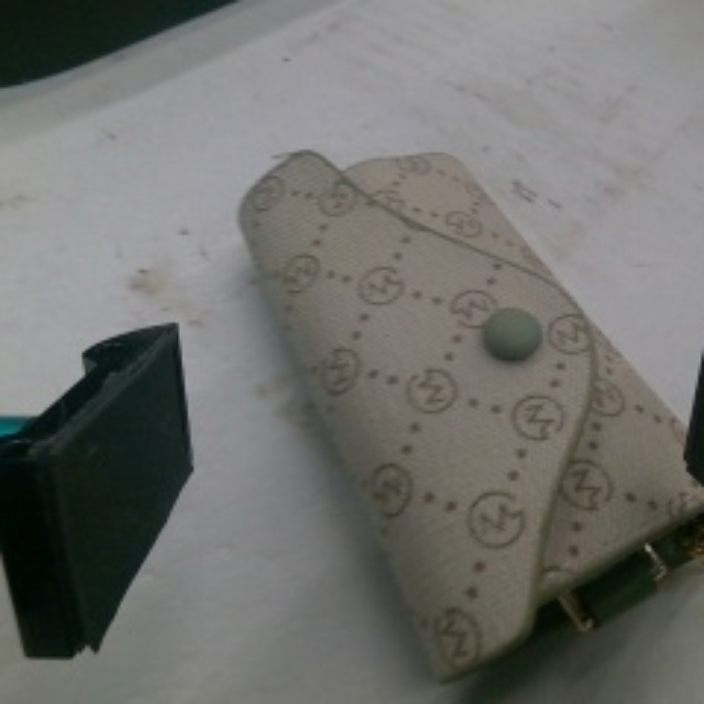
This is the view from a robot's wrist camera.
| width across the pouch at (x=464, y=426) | 5.2cm |
